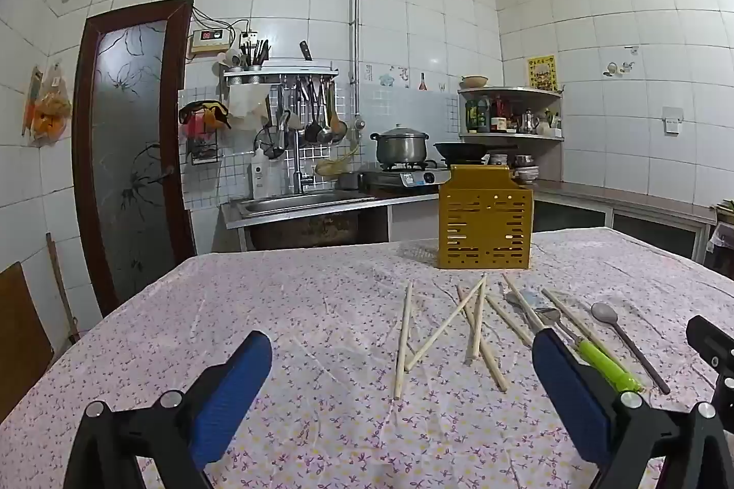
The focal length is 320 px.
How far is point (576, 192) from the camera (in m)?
1.465
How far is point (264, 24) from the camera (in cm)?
124.0
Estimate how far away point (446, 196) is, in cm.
48.3
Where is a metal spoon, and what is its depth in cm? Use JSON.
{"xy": [603, 312], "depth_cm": 31.5}
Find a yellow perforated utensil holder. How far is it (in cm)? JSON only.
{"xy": [487, 213], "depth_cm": 48.3}
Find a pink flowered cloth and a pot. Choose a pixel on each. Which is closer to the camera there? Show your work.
Pink flowered cloth: at (455, 482), depth ≈ 14.8 cm
Pot: at (401, 144), depth ≈ 142.7 cm
Comparison: 14.8 < 142.7
Closer to the camera: pink flowered cloth
